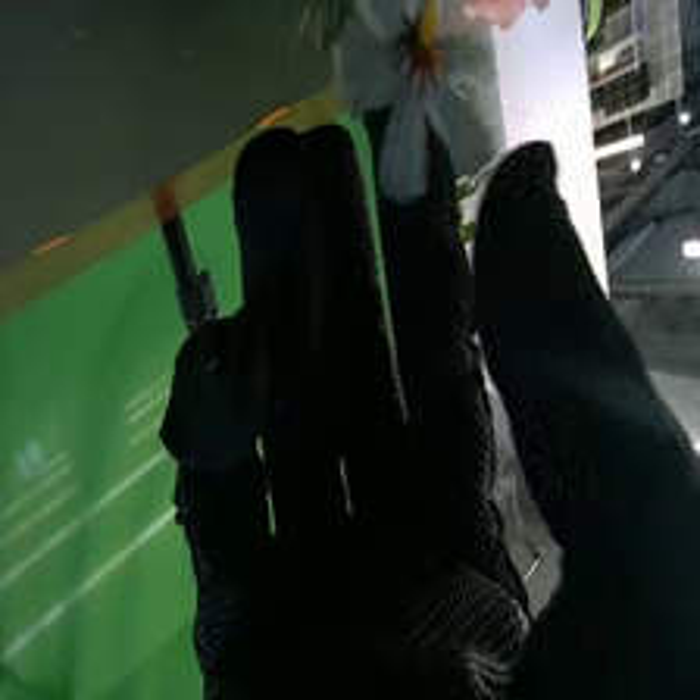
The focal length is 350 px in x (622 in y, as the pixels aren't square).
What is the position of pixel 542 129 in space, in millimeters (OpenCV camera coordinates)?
(1330, -864, 2467)

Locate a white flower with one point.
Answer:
(410, 54)

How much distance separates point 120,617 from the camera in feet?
3.895

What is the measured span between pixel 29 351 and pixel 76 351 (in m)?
0.111

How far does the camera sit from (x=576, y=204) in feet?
8.953

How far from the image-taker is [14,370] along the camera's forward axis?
3.375 ft

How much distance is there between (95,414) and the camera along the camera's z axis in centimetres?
113.0

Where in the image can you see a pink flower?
[501, 10]

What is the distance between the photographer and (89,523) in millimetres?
1130

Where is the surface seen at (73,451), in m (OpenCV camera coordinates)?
(-0.882, 0.184, 1.103)

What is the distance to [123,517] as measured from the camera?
117.8 centimetres

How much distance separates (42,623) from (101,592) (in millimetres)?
148

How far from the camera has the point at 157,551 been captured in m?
1.237

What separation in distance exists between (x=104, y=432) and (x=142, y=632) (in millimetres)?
420

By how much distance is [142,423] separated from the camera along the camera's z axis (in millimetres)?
1197

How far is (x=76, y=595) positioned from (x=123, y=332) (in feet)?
1.613
